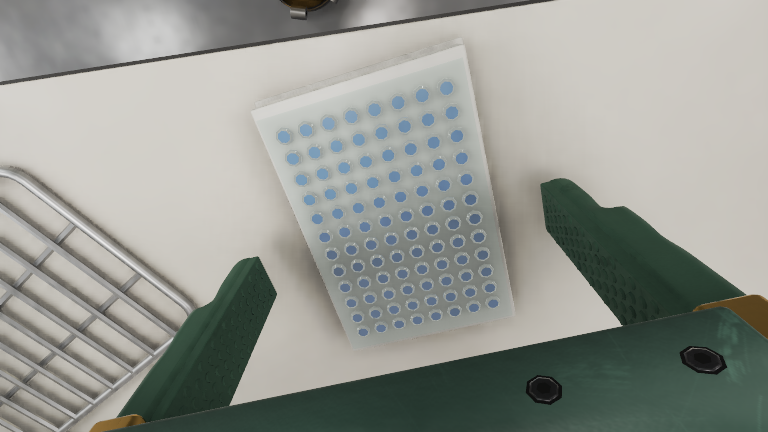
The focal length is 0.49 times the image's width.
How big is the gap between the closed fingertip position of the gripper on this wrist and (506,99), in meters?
0.07

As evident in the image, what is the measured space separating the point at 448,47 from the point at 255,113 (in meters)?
0.07

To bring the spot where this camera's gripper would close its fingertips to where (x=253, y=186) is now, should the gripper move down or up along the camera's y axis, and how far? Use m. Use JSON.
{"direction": "up", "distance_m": 0.024}

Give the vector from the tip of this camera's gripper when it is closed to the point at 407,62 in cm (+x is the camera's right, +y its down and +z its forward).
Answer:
(0.2, -6.5, -1.5)

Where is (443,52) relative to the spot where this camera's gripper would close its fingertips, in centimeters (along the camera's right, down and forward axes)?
(1.5, -6.8, -1.7)

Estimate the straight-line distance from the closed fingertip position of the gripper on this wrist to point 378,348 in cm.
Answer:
8.7

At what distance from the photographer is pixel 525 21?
0.473ft

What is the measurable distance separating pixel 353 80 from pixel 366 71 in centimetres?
1.2

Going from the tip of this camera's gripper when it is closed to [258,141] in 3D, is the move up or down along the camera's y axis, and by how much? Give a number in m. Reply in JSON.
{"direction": "up", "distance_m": 0.042}

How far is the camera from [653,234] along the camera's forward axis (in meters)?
0.10

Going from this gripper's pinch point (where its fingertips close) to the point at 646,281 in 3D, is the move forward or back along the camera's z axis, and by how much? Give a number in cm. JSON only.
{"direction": "back", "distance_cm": 6.8}

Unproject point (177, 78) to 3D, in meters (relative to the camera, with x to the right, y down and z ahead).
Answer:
(-0.082, -0.055, 0.154)

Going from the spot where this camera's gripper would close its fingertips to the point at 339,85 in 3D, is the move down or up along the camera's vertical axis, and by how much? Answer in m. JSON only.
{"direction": "up", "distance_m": 0.058}

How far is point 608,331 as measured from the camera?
60 millimetres

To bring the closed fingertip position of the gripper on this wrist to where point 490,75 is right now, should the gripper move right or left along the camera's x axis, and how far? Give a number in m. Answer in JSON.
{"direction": "right", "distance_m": 0.036}

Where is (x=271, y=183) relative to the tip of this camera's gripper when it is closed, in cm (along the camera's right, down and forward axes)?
(-5.6, -2.5, 2.1)

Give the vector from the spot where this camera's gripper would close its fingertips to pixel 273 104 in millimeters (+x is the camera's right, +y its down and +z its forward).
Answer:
(-47, -52, -8)

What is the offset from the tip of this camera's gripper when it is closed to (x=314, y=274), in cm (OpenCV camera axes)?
(-4.1, 1.9, 4.1)

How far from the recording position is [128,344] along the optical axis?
214 mm
